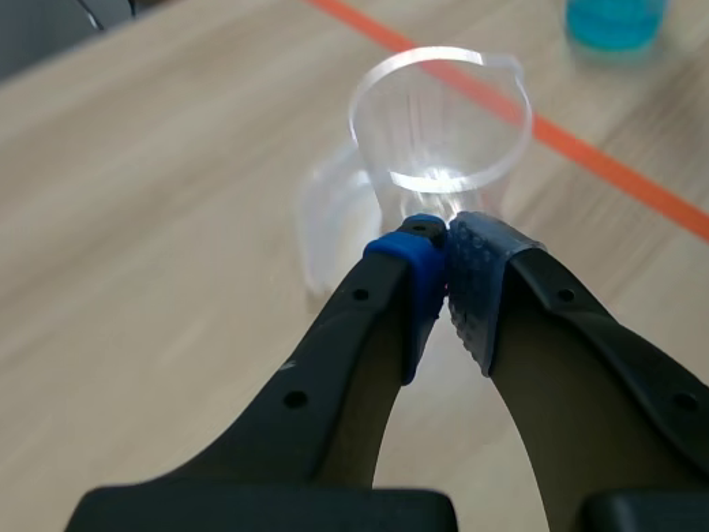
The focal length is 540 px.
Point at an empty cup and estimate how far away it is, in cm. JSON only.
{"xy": [441, 138], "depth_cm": 34.0}
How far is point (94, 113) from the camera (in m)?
0.418
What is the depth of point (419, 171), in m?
0.357
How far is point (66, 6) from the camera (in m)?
0.831
